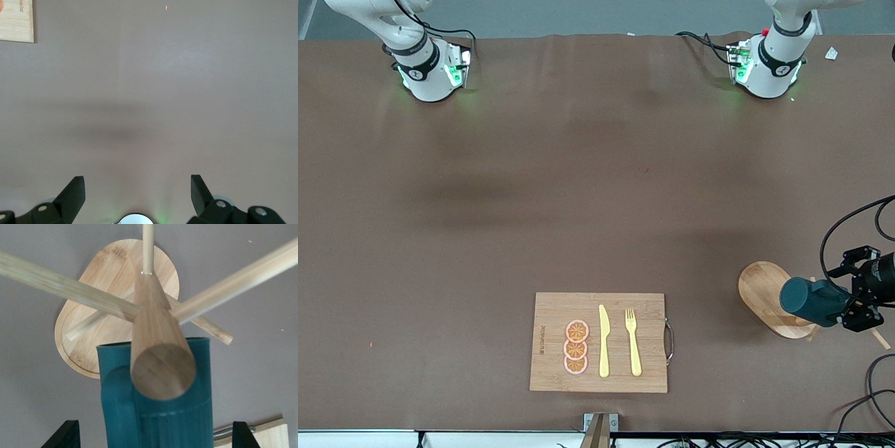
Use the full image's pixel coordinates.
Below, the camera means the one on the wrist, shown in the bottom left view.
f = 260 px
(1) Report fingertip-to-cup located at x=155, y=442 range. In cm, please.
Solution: 2.8
